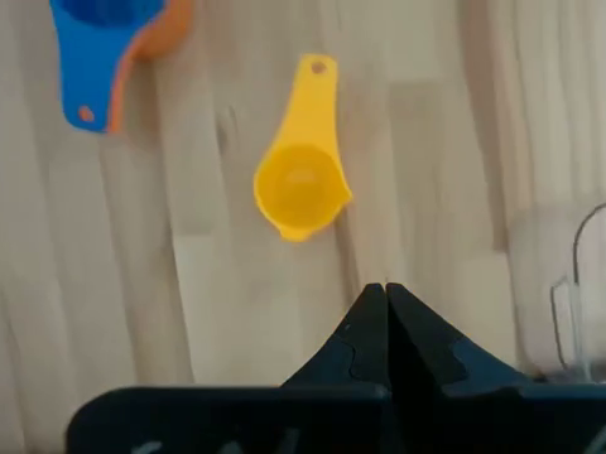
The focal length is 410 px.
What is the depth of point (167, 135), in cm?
31.9
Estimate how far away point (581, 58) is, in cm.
35.0
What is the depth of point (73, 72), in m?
0.26
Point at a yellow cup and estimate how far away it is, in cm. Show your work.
Position in the image: (299, 183)
Opposite edges: (291, 92), (307, 238)
Apparent span = √((307 - 291)² + (238 - 92)²) = 147 px
Real span ≈ 10.8 cm
Depth = focal length · real span / apparent span = 410 · 10.8 / 147 = 30.1 cm
